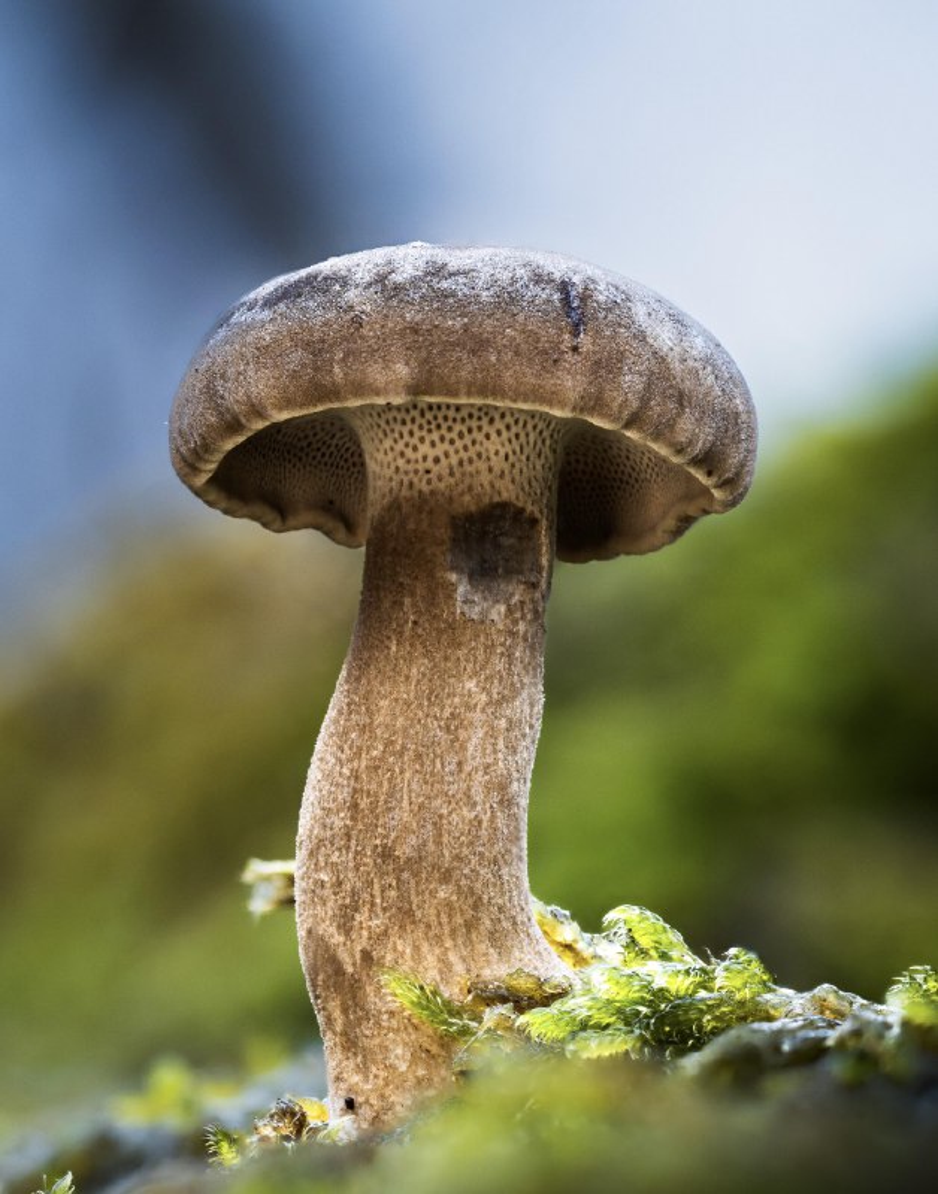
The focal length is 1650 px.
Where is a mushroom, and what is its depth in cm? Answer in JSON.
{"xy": [451, 578], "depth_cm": 12.2}
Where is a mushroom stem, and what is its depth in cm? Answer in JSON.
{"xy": [429, 749], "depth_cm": 11.9}
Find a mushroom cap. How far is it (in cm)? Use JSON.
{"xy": [466, 355], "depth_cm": 10.7}
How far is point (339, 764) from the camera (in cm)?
12.0
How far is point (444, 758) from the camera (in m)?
0.119
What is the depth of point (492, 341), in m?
0.107
